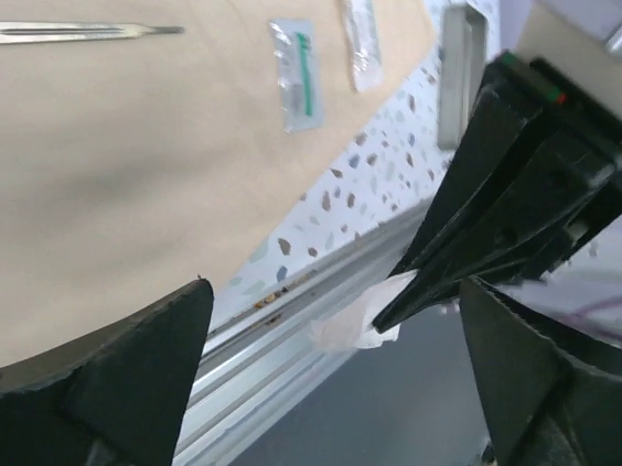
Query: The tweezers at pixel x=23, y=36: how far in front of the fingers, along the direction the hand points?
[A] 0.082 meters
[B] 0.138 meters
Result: B
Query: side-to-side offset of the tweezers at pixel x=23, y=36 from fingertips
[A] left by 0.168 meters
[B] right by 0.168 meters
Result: A
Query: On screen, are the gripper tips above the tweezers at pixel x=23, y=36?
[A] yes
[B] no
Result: B
